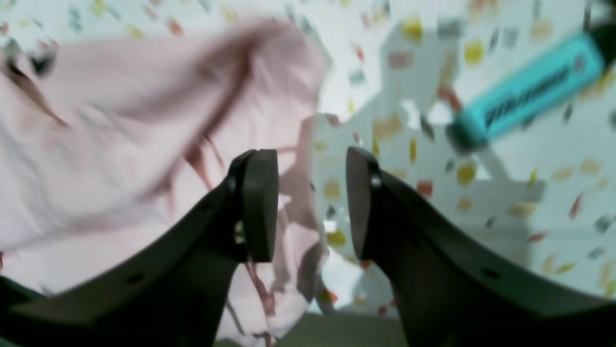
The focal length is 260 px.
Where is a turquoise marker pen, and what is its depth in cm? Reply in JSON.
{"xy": [525, 92], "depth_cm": 13.7}
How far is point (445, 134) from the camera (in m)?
0.147
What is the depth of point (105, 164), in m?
0.175
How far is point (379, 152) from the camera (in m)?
0.154
